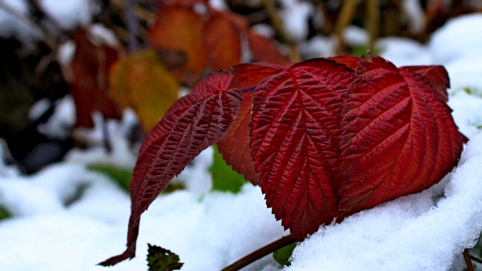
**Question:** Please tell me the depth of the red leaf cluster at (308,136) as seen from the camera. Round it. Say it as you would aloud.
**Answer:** eight inches

